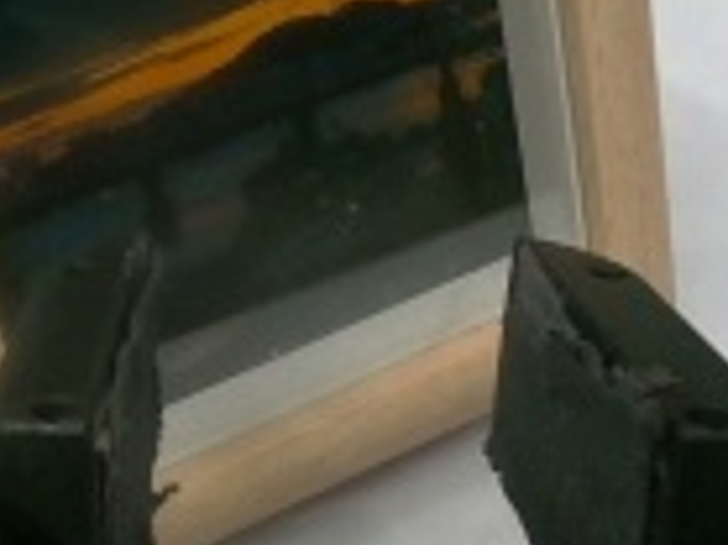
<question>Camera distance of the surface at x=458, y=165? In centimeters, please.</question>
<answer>16.9 cm</answer>
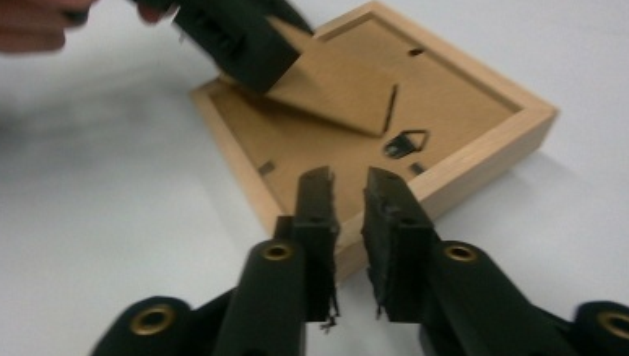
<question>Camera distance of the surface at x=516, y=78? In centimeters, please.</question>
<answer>20.4 cm</answer>
